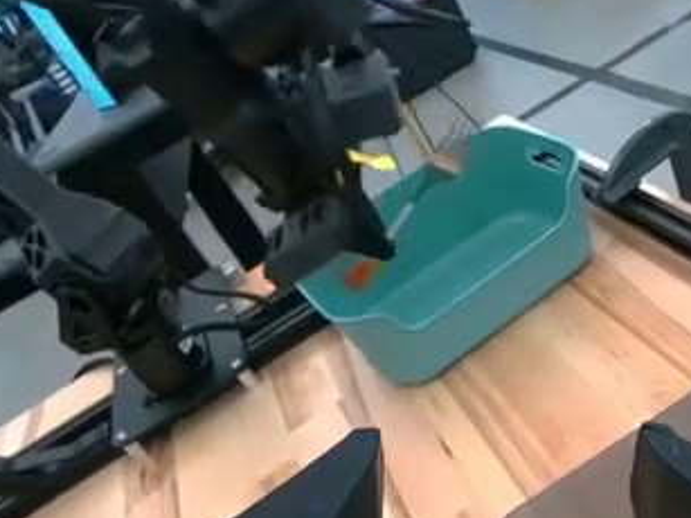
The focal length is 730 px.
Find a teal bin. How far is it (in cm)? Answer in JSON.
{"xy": [494, 242], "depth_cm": 59.7}
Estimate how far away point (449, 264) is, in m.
0.60
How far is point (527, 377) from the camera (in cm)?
46.5
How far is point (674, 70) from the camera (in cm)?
251.6
